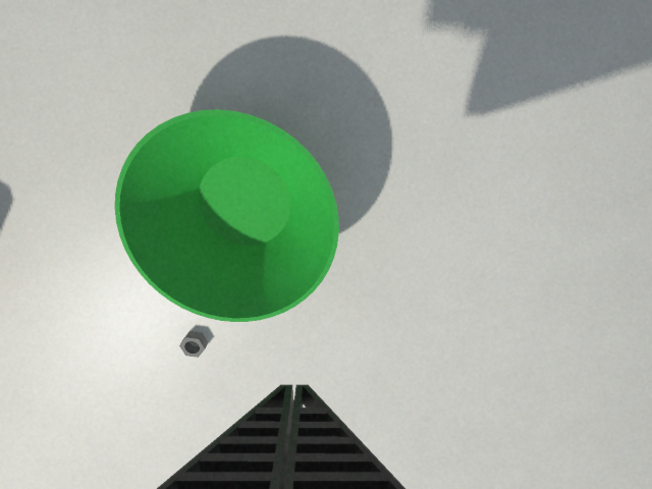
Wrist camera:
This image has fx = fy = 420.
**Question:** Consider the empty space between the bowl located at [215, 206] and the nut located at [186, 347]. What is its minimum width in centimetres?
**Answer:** Around 4.7 centimeters

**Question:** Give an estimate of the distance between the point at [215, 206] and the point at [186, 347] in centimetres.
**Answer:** Around 8.8 centimeters

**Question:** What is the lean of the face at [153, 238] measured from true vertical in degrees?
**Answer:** Around 32 degrees

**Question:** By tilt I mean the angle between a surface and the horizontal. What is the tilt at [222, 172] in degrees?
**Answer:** Around 0 degrees

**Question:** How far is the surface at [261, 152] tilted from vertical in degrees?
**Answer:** Around 36 degrees

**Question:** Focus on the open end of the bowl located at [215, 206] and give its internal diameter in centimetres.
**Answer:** Around 9.1 centimeters

